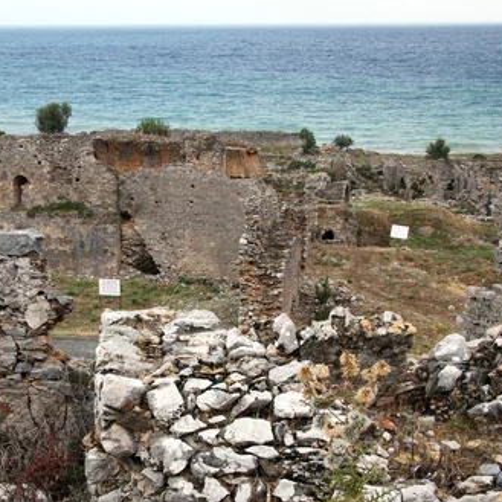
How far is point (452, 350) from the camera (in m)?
5.512
